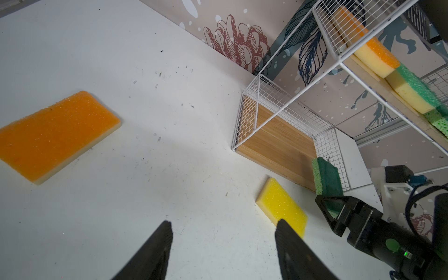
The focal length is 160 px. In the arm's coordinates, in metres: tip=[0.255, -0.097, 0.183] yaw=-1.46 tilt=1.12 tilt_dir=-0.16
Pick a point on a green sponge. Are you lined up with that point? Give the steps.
Green sponge: pixel (327, 180)
Where the gripper would land, going straight down: (160, 239)
Gap right in the picture ≈ 0.324 m
Gap up in the picture ≈ 0.108 m
Picture right, in the arm's axes = (cos(yaw), sin(yaw)) = (cos(-1.46), sin(-1.46)) = (0.111, -0.994)
Picture up, in the arm's axes = (-sin(yaw), cos(yaw)) = (0.994, 0.111)
Move = gap right · picture right + gap up · picture up = 0.324 · (0.111, -0.994) + 0.108 · (0.994, 0.111) = (0.143, -0.310) m
Target = tip + move = (0.255, -0.097) + (0.143, -0.310) = (0.398, -0.407) m
Distance to move = √(0.143² + (-0.310)²) = 0.341 m
Lined up (within 0.02 m)? 0.341 ≥ 0.02, so no
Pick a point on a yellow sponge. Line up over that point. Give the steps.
Yellow sponge: pixel (276, 202)
Where the gripper would land, going straight down: (160, 239)
Gap right in the picture ≈ 0.214 m
Gap up in the picture ≈ 0.064 m
Picture right, in the arm's axes = (cos(yaw), sin(yaw)) = (cos(-1.46), sin(-1.46)) = (0.111, -0.994)
Picture up, in the arm's axes = (-sin(yaw), cos(yaw)) = (0.994, 0.111)
Move = gap right · picture right + gap up · picture up = 0.214 · (0.111, -0.994) + 0.064 · (0.994, 0.111) = (0.087, -0.206) m
Target = tip + move = (0.255, -0.097) + (0.087, -0.206) = (0.342, -0.303) m
Distance to move = √(0.087² + (-0.206)²) = 0.224 m
Lined up to begin with (within 0.02 m)? 0.224 ≥ 0.02, so no
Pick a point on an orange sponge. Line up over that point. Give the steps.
Orange sponge: pixel (42, 141)
Where the gripper would land, going straight down: (160, 239)
Gap right in the picture ≈ -0.162 m
Gap up in the picture ≈ 0.093 m
Picture right, in the arm's axes = (cos(yaw), sin(yaw)) = (cos(-1.46), sin(-1.46)) = (0.111, -0.994)
Picture up, in the arm's axes = (-sin(yaw), cos(yaw)) = (0.994, 0.111)
Move = gap right · picture right + gap up · picture up = -0.162 · (0.111, -0.994) + 0.093 · (0.994, 0.111) = (0.074, 0.171) m
Target = tip + move = (0.255, -0.097) + (0.074, 0.171) = (0.329, 0.074) m
Distance to move = √(0.074² + 0.171²) = 0.186 m
Lined up to begin with (within 0.02 m)? 0.186 ≥ 0.02, so no
